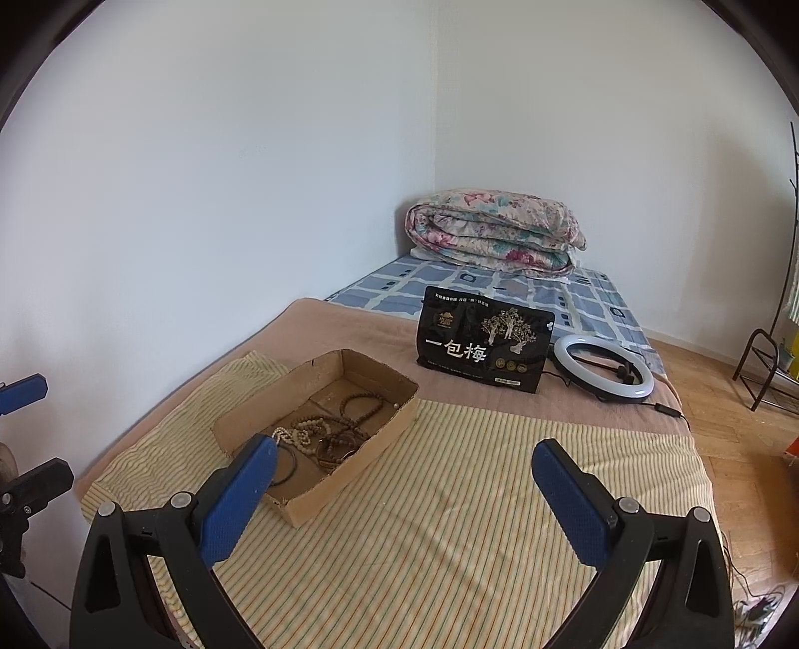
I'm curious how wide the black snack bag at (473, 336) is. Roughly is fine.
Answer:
148 millimetres
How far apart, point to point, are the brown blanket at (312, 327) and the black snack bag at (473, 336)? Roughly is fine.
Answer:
376 millimetres
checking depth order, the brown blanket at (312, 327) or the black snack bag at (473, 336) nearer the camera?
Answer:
the black snack bag
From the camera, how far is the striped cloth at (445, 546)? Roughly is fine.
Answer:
281 millimetres
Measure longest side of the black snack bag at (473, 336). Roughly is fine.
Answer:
233 millimetres
